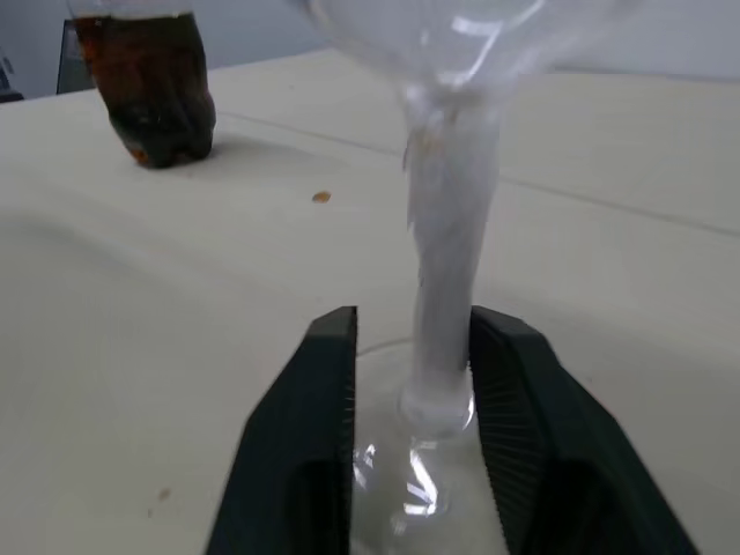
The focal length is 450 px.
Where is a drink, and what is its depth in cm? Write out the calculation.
Pixel: (145, 63)
Edges: (102, 96), (205, 73)
Size in the image = sqrt((205 - 102)**2 + (96 - 73)**2) = 106 px
Actual size ~ 6.3 cm
Distance from the camera = focal length * actual size / size in the image = 450 * 6.3 / 106 = 26.7 cm
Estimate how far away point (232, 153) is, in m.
0.332
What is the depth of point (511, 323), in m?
0.080
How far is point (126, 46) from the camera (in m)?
0.255
